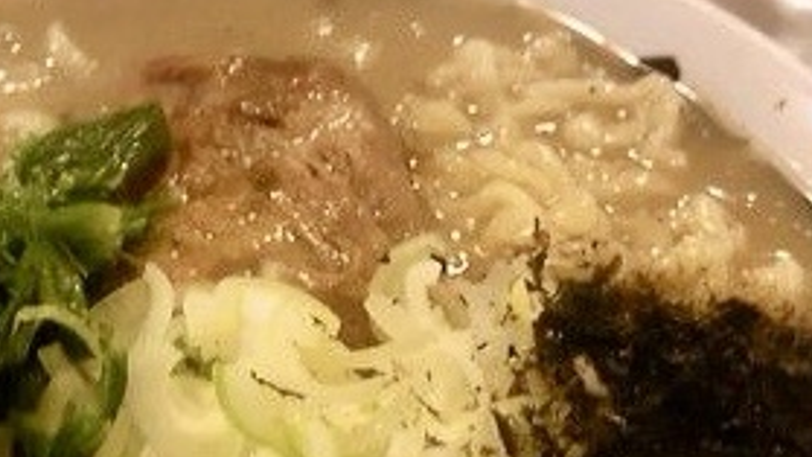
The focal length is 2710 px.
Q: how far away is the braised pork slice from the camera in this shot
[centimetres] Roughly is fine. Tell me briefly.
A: The braised pork slice appears at a camera distance of 41 cm.
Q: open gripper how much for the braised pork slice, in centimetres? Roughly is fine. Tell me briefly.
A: The span of the braised pork slice from edge to edge is 4 cm.
